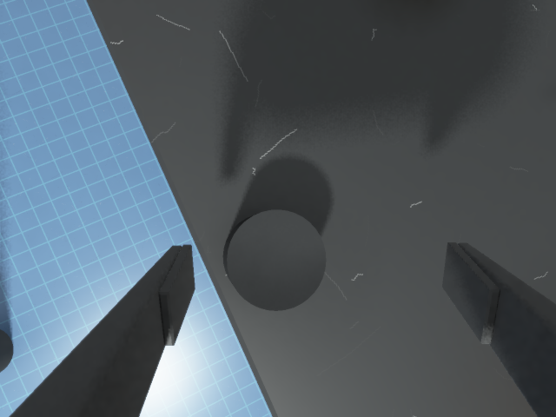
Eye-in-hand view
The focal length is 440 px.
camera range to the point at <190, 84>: 17.1 centimeters
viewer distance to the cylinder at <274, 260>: 14.8 centimeters
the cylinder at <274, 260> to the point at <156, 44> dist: 9.5 centimeters
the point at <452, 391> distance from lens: 18.2 centimeters
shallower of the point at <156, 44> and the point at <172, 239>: the point at <156, 44>
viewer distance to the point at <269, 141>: 17.5 centimeters
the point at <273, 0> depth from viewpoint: 17.9 centimeters
